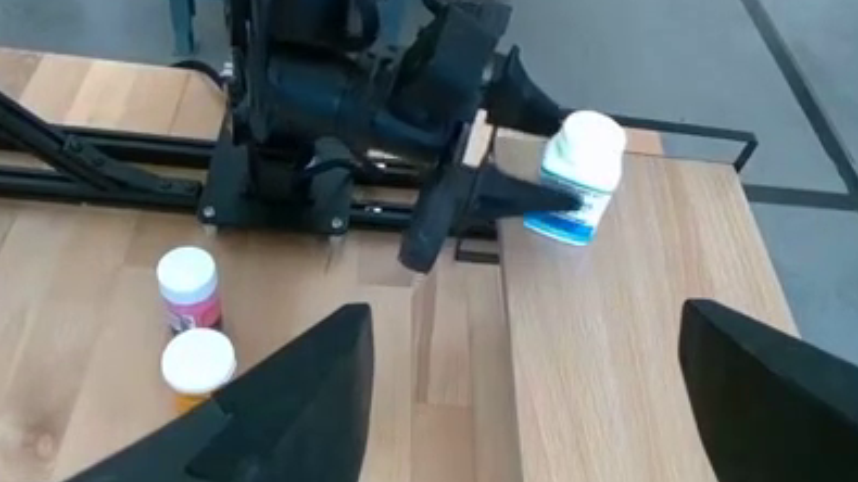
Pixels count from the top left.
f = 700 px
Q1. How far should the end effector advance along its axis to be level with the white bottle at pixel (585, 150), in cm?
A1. 31.6 centimetres

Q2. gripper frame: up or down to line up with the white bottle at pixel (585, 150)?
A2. down

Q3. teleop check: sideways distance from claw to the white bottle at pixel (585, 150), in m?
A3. right by 0.060 metres

